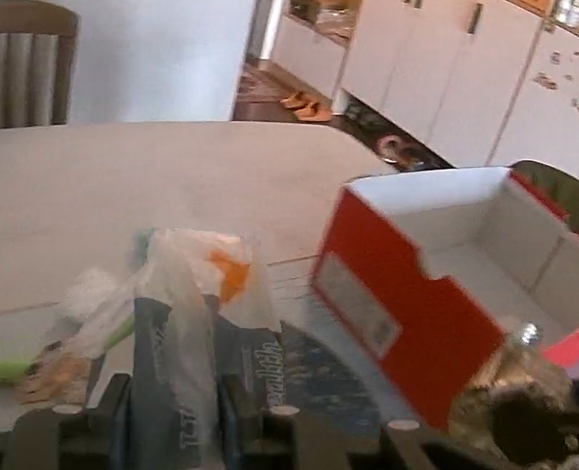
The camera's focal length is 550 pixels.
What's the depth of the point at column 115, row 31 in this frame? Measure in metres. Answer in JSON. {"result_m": 1.258}
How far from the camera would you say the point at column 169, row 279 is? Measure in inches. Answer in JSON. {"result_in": 5.8}
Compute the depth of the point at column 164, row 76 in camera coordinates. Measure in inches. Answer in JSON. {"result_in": 55.8}
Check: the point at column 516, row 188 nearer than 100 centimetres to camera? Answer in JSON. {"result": true}
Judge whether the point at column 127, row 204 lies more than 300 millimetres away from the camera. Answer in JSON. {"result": true}
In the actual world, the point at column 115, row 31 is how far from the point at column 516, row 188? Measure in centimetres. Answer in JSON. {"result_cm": 105.2}
